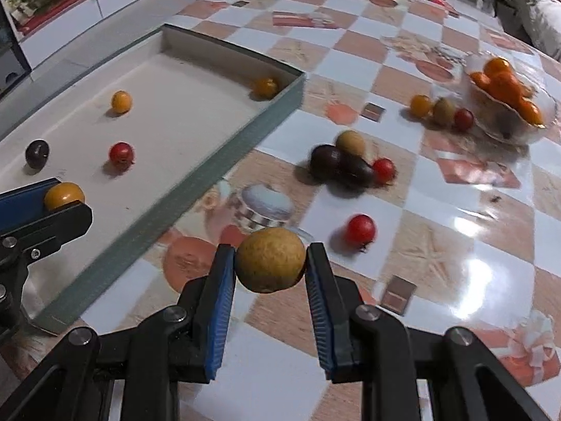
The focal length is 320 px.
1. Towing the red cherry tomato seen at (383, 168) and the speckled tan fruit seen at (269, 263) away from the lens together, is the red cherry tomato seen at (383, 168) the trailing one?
No
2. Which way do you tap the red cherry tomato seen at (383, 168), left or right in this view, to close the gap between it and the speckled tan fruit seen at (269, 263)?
Left
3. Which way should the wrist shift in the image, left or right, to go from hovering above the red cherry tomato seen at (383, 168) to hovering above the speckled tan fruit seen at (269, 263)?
Left
